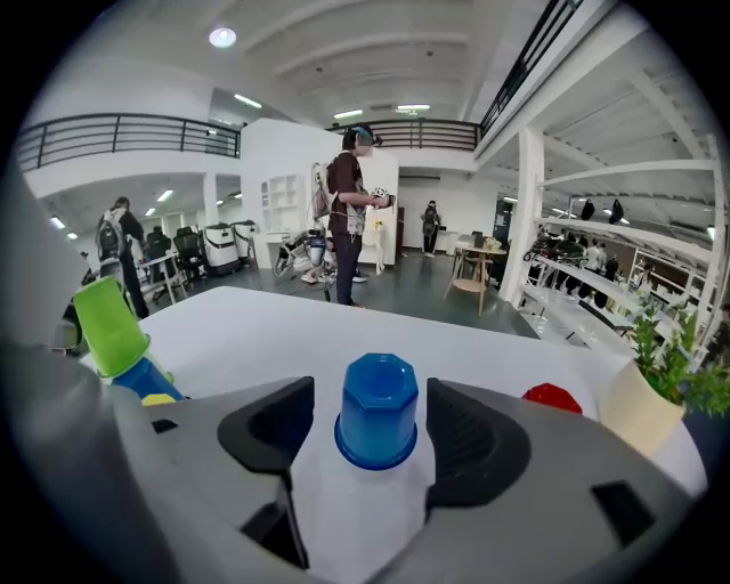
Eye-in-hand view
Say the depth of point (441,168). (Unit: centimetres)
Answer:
366.7 centimetres.
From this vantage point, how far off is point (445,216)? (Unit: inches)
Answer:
191.6 inches.
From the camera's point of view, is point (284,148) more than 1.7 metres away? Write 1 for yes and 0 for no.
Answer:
1
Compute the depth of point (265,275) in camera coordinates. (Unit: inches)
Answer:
123.4 inches.
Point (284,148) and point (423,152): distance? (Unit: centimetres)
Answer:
335.9 centimetres.
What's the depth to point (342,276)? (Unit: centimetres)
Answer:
147.0 centimetres.
